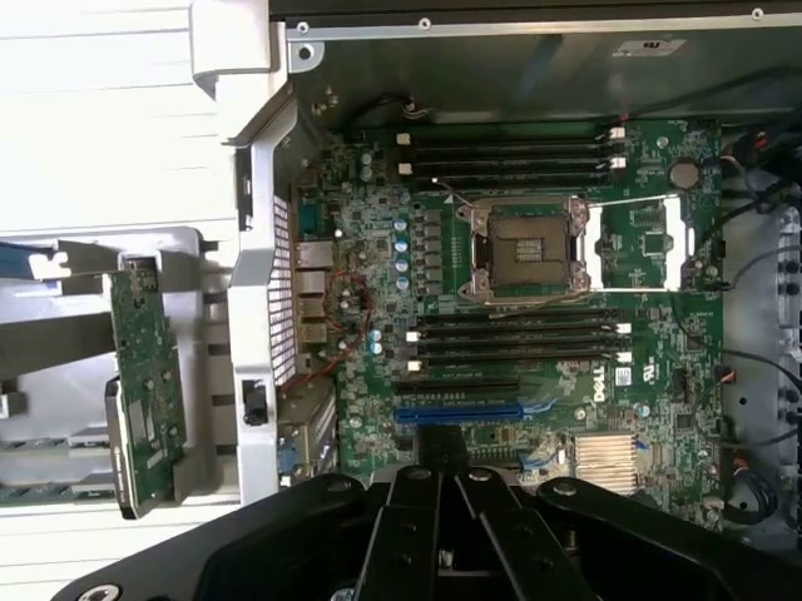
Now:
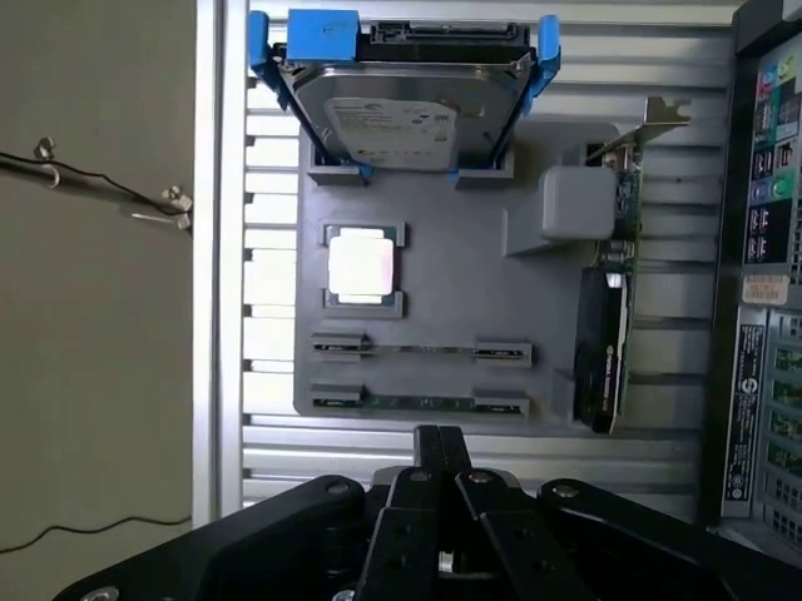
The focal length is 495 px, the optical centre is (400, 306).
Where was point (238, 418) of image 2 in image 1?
out of view
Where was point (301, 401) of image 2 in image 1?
out of view
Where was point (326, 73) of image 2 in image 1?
out of view
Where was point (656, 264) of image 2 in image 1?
hidden
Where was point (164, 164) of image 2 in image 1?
hidden
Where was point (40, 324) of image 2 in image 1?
out of view
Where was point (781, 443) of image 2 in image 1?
hidden
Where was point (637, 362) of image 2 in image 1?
hidden
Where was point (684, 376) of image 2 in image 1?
hidden
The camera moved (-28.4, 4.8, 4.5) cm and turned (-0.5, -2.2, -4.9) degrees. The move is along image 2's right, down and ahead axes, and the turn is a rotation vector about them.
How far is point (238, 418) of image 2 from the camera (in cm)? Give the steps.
Match in image 1: out of view, so can't triangulate
Estimated depth ≈ 35.8 cm
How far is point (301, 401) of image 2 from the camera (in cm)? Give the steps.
Match in image 1: out of view, so can't triangulate
Estimated depth ≈ 34.9 cm
